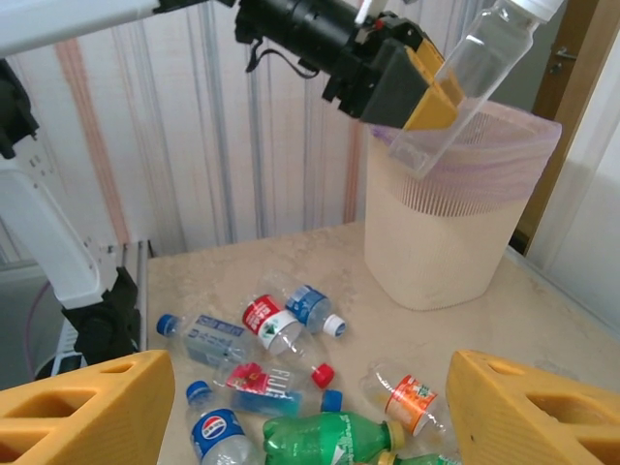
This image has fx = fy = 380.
Compare the surface at (x=438, y=132) with the surface at (x=407, y=430): which one is closer to the camera?
=> Going with the surface at (x=438, y=132).
distance camera the surface at (x=359, y=128)
Answer in inches.
=> About 33.6 inches from the camera.
Guess how far the surface at (x=49, y=230) is from the lens. Answer in inches.
=> It's 15.9 inches away.
Along the viewing direction, how far away is the surface at (x=176, y=305)? Answer in inches.
=> It's about 26.1 inches away.
Any idea how far the surface at (x=329, y=429) is from the surface at (x=438, y=132)? Answer in inches.
=> Best guess: 13.1 inches.
If I'm looking through this camera, how far away is the surface at (x=268, y=368)? Answer in inches.
=> Depth: 19.2 inches.
The surface at (x=329, y=429) — depth? Answer in inches.
=> The depth is 16.6 inches.
